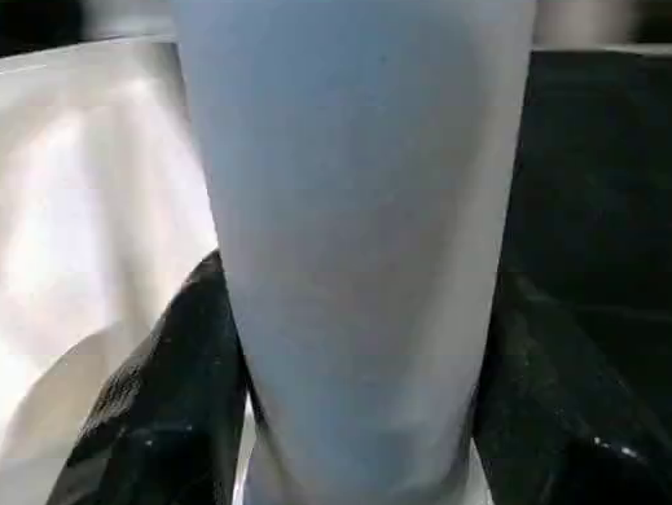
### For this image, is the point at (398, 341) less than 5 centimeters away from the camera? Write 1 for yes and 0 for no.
0

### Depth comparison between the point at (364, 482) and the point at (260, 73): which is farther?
point at (364, 482)

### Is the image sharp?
No, it's rather blurry and lacks fine detail.

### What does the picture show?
A close-up of a pale, smooth, tapering object between dark gripper fingers, with a bright whitish area on the left and a dark area on the right.

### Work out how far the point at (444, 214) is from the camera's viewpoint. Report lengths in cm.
6

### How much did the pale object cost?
Can't tell from the photo.

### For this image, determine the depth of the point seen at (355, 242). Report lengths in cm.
6

